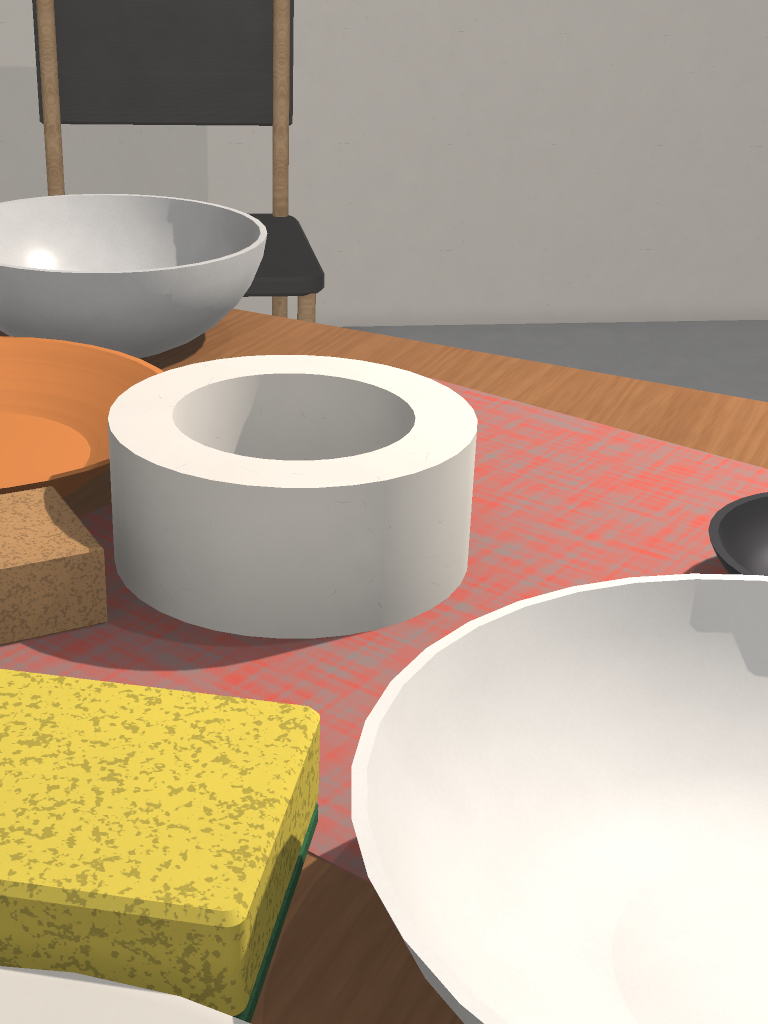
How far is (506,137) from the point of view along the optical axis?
330.7cm

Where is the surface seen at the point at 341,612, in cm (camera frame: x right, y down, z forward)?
(-1.2, 2.9, 41.2)

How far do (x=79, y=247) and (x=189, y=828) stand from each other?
1.555 ft

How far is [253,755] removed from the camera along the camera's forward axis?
0.999 feet

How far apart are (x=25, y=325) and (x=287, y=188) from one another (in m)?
1.921

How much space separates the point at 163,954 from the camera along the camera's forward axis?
0.264 m

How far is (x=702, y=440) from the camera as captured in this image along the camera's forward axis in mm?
570

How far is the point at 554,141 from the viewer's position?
333.1cm

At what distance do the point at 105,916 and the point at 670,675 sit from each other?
0.154 meters

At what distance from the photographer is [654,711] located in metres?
0.345

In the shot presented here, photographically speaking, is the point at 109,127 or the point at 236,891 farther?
the point at 109,127

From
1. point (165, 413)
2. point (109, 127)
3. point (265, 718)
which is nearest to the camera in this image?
point (265, 718)

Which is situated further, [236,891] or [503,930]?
[503,930]

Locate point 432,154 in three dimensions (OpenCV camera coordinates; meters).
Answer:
(0.113, -0.829, 3.294)

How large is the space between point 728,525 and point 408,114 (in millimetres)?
2936

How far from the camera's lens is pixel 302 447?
19.32 inches

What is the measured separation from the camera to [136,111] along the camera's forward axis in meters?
2.366

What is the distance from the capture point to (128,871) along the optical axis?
0.269 meters

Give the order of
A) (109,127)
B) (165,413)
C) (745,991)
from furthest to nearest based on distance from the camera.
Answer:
(109,127) > (165,413) > (745,991)

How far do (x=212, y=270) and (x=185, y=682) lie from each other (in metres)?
0.255

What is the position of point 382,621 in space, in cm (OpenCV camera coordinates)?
(0.0, 3.2, 42.0)

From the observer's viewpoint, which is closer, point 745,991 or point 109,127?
point 745,991
